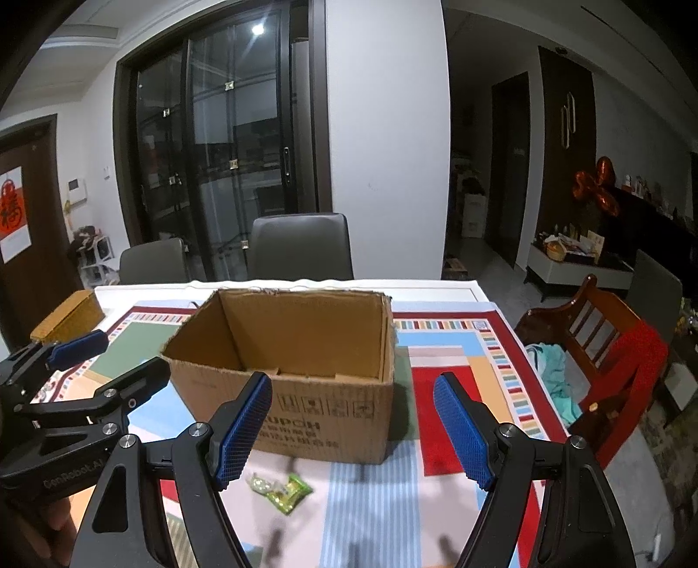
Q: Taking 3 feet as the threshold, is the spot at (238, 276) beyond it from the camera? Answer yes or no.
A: Yes
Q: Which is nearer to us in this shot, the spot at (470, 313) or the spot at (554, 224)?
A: That would be the spot at (470, 313).
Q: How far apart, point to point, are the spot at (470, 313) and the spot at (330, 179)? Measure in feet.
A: ~3.3 feet
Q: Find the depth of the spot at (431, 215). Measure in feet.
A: About 4.2 feet.
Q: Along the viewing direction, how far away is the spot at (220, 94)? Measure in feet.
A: It's about 3.5 feet away.
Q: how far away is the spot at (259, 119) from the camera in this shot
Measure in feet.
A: 3.8 feet, roughly.
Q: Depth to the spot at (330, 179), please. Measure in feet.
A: 4.0 feet, roughly.
